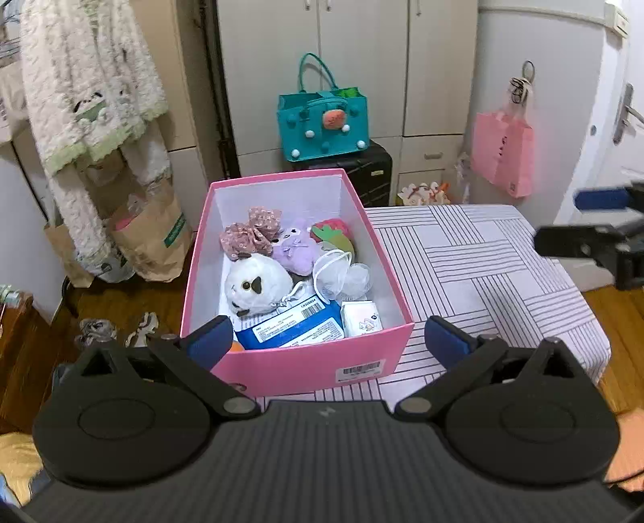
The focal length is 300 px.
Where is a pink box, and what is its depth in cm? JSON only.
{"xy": [312, 195], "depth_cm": 46.3}
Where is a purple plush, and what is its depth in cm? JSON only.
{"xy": [296, 251], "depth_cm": 40.7}
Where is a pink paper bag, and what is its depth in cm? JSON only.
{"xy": [504, 140], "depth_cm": 92.8}
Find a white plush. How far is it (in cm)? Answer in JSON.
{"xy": [256, 284], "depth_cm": 33.7}
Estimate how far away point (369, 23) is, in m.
0.859
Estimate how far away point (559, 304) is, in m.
0.369
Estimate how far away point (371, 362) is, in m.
0.268
